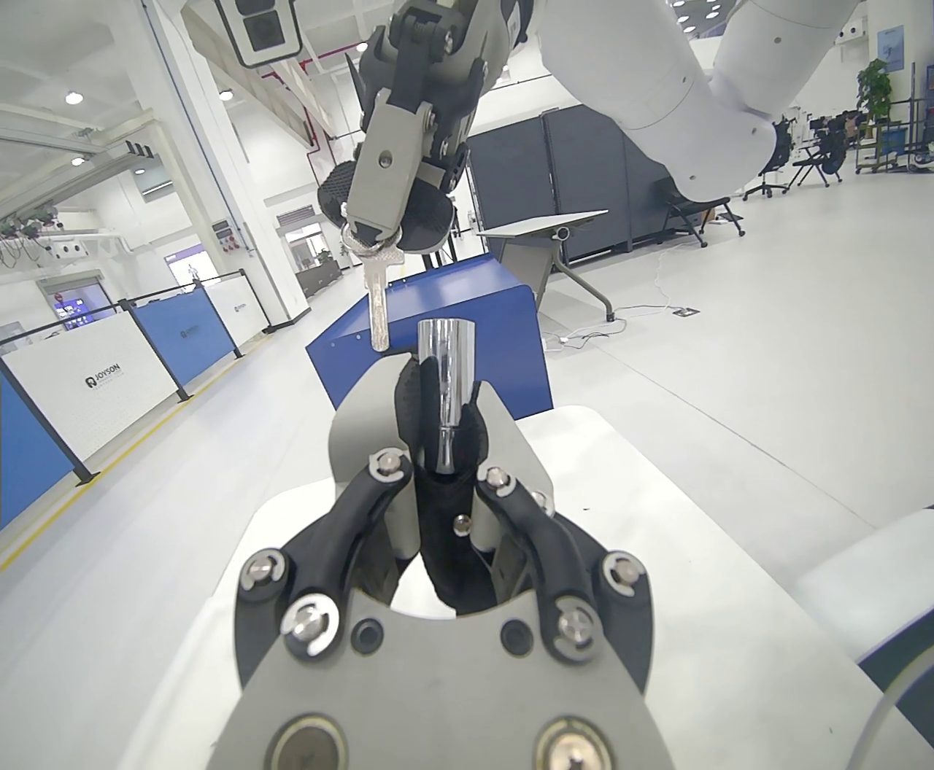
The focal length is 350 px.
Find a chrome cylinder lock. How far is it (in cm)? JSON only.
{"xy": [446, 364], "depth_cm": 11.8}
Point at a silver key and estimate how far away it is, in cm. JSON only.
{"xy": [378, 305], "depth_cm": 15.1}
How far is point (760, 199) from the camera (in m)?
4.72
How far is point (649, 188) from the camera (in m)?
3.71
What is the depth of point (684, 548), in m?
0.33
